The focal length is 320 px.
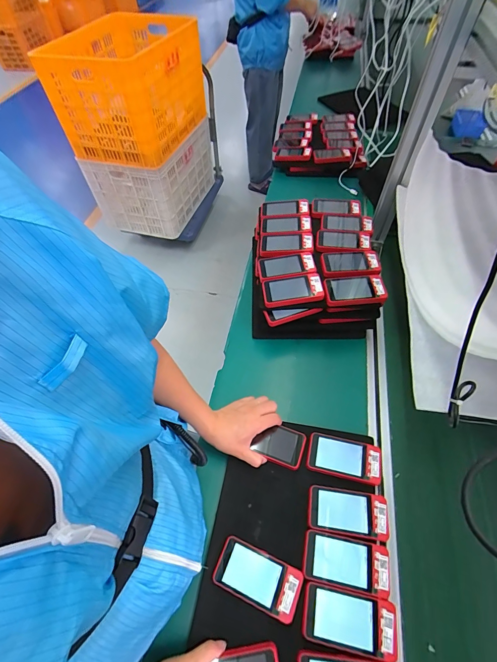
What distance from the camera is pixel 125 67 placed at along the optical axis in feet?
3.979

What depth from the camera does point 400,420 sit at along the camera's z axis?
25.25 inches

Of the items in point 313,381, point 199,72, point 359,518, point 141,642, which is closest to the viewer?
point 141,642

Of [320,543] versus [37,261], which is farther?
[320,543]

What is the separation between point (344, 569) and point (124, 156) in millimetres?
1640

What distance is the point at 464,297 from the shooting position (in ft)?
1.813

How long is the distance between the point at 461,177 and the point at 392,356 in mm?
442

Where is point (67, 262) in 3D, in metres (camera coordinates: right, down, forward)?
(-0.121, -0.046, 0.215)

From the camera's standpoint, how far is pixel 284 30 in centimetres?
156.8

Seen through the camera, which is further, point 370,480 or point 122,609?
point 370,480

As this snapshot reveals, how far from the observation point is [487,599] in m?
0.436

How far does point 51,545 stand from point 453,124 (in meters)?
1.874

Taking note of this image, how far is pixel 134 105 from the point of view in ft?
4.258

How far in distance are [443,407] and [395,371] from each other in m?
0.253

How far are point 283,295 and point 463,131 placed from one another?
1.296m

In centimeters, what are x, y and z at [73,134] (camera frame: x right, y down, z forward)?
(-77.8, -87.3, 142.8)

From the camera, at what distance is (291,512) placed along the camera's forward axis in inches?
20.22

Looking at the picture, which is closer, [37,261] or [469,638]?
[37,261]

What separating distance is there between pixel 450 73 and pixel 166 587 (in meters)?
0.888

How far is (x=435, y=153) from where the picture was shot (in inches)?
27.38

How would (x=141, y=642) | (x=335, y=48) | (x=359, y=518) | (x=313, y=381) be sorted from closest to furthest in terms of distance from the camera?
(x=141, y=642), (x=359, y=518), (x=313, y=381), (x=335, y=48)

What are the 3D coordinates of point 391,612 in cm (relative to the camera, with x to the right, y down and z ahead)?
(19.1, 37.7, 43.1)

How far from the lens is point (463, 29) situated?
0.585 meters
